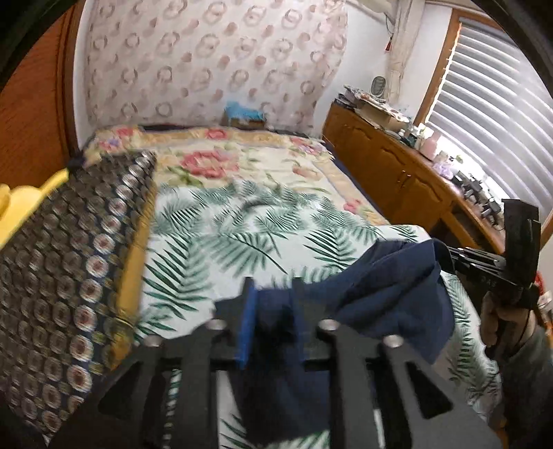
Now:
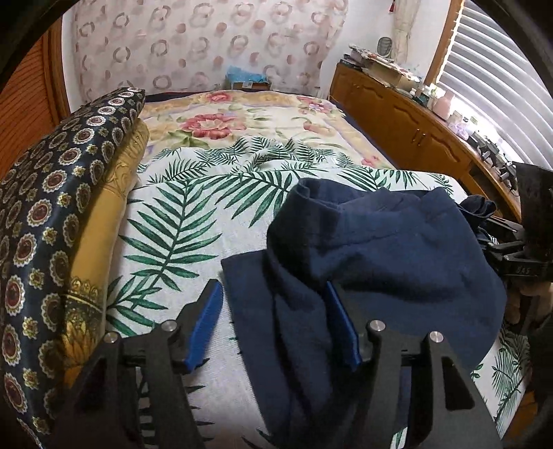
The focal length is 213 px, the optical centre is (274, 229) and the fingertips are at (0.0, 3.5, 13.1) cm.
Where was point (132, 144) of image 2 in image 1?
[147, 205]
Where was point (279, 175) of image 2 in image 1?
[258, 238]
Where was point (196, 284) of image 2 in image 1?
[196, 316]
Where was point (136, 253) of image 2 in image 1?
[152, 290]
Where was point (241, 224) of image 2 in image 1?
[228, 277]
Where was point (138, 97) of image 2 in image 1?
[152, 165]
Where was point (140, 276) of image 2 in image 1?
[156, 307]
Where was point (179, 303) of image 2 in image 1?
[184, 328]
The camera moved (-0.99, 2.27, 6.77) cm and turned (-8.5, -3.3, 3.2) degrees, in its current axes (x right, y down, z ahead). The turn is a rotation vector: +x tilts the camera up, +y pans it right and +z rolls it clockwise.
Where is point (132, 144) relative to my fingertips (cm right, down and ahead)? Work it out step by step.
In image 1: (147, 205)
Lens distortion: too large to triangulate
Depth by eye ≈ 14.2 cm
Right of the camera ≈ -12.2 cm
Down from the camera ≈ -7.3 cm
From the fingertips = (right, down, depth) − fingertips = (-12.2, -7.3, 14.2) − (0.0, 3.5, 13.1) = (-12.2, -10.8, 1.1) cm
Is that point where the fingertips would close? no
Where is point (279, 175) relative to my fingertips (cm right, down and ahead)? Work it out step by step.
In image 1: (258, 238)
Lens distortion: small
Corrected for the turn = (258, 238) rotated by (8.5, 3.3, -3.2) degrees = (270, 207)
Disparity in y = 207 − 175 = 32 px
Pixels from centre = 207 − 229 = -22 px
Depth = (focal length × move down − pixels from centre × move ahead) ÷ disparity = (213 × 2.27 − (-22) × 6.77) ÷ 32 = (483.51 − (-148.94)) ÷ 32 = 632.45 ÷ 32 = 19.8 cm
Right of the camera = (x − centre x) × depth ÷ focal length = (279 − 274) × 19.8 ÷ 213 = 0.5 cm
Down from the camera = (y − centre y) × depth ÷ focal length = (175 − 229) × 19.8 ÷ 213 = -5.0 cm
From the fingertips = (right, down, depth) − fingertips = (0.5, -5.0, 19.8) − (0.0, 3.5, 13.1) = (0.5, -8.5, 6.7) cm
Is that point where the fingertips would close? no
